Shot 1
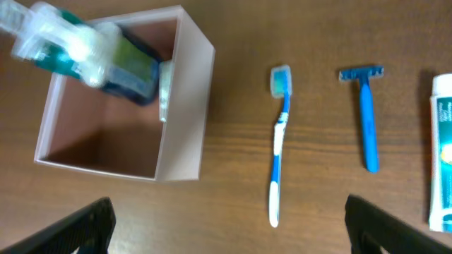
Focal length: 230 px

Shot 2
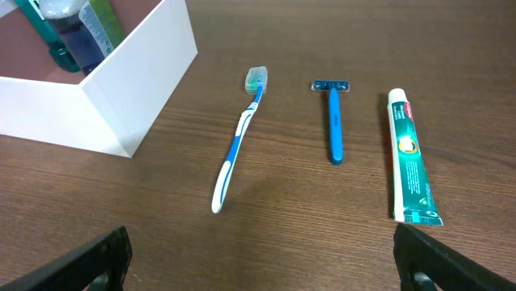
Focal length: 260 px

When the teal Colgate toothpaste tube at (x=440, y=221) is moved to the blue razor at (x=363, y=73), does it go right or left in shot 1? Left
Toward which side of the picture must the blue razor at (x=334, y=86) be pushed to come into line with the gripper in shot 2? Left
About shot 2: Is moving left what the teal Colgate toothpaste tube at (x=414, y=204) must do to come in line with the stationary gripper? Yes
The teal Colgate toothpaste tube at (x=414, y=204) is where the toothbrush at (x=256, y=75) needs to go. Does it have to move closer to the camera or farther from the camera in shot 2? Closer
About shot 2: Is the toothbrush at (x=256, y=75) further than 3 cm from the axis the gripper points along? No
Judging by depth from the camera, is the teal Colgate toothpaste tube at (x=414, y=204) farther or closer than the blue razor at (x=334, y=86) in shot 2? Closer
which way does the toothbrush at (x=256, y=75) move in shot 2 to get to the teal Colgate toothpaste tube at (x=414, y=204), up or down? Down
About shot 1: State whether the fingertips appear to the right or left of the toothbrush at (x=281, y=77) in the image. Left
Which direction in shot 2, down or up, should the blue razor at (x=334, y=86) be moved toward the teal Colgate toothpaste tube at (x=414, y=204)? Down
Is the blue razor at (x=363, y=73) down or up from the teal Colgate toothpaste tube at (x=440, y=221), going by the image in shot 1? Up
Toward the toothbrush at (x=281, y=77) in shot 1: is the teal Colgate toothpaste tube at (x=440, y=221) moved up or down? Up
